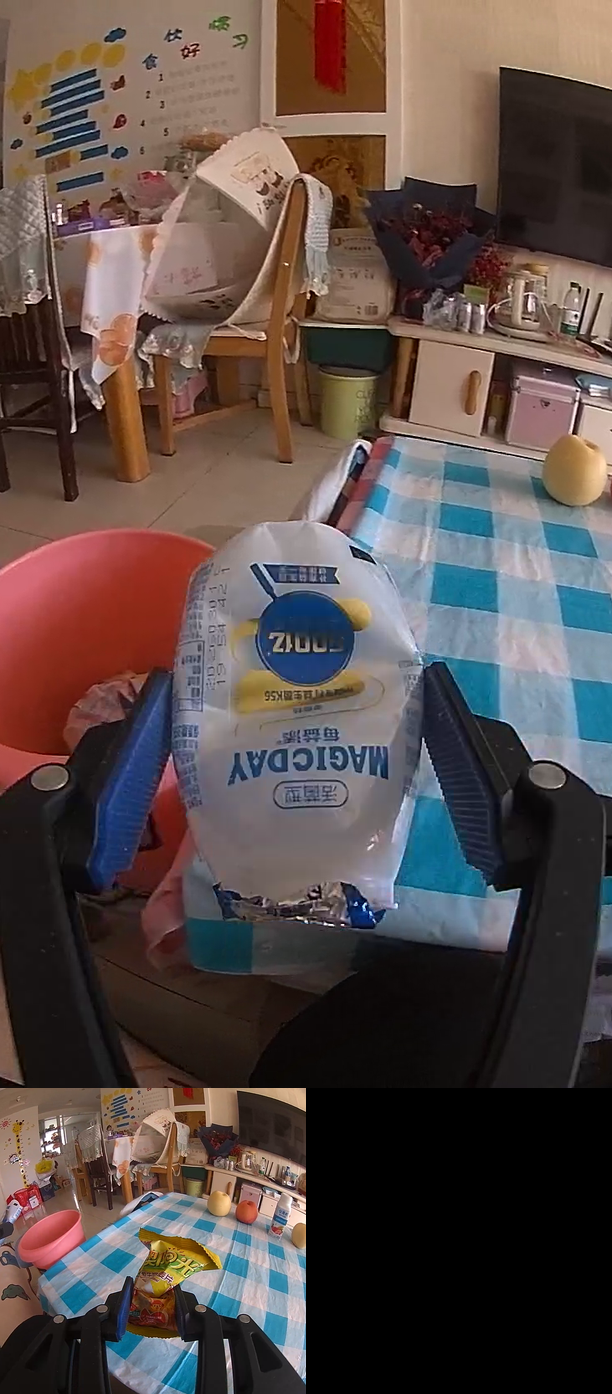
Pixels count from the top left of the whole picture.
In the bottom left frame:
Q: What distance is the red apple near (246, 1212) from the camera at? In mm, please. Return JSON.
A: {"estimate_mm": 368}
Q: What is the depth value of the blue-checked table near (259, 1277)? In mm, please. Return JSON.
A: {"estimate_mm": 234}
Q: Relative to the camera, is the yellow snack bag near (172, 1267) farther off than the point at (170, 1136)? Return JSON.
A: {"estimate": false}
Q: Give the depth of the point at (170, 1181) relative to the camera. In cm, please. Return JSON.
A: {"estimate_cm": 142.6}
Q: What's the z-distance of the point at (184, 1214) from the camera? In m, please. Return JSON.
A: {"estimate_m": 0.444}
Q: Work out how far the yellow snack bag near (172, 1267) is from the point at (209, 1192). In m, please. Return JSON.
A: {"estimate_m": 1.564}
